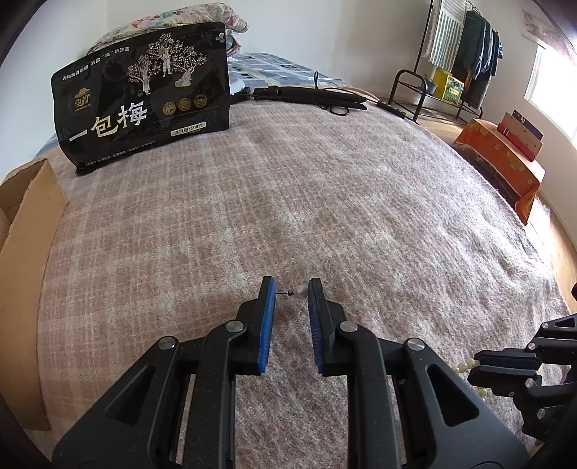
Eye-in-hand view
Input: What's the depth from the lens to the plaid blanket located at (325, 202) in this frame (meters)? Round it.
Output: 0.19
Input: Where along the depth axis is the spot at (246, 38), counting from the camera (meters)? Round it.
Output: 1.04
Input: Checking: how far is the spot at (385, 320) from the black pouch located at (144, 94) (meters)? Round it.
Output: 0.32
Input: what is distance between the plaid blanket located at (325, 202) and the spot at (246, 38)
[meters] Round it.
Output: 1.51
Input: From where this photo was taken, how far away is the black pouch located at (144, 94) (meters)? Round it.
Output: 0.19
